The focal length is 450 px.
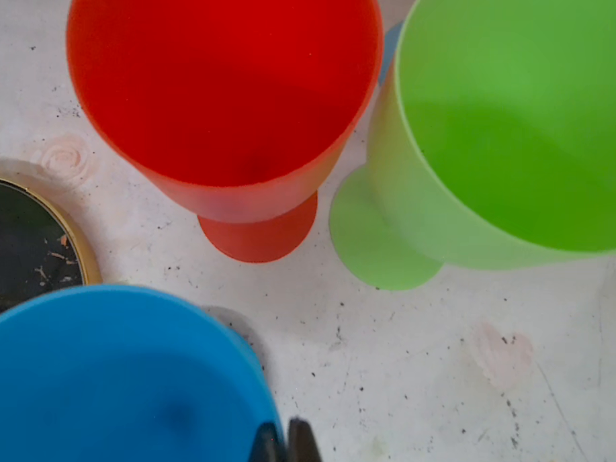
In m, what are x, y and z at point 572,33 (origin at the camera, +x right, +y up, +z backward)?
(0.085, 0.060, -0.146)

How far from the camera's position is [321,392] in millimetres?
260

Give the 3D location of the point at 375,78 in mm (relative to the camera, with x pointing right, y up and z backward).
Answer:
(17, 36, -113)

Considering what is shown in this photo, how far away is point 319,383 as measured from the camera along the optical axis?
0.856 ft

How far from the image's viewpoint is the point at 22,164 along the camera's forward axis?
268 millimetres

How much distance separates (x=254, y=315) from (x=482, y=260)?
0.16 meters

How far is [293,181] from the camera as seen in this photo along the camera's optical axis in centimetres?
11.0

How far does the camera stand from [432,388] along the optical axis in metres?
0.27

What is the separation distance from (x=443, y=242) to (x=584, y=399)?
0.20 metres

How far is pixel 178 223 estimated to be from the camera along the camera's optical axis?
0.27 m

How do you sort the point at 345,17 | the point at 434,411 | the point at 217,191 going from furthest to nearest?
the point at 434,411, the point at 345,17, the point at 217,191

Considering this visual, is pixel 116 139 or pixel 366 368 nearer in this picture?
pixel 116 139

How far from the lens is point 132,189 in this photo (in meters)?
0.27

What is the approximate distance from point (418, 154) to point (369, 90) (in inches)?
0.77

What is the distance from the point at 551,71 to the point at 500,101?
0.082 ft

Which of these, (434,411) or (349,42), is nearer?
(349,42)

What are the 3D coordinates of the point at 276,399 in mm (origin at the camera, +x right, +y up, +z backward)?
(-19, -86, -257)

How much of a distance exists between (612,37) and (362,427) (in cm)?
20.6

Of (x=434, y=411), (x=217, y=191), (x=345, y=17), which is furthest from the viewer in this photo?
(x=434, y=411)

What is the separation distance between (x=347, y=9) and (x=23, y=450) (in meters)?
0.14

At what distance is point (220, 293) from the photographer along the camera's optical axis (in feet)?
0.87

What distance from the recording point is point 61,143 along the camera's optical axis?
0.27 metres

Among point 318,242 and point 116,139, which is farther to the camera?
point 318,242
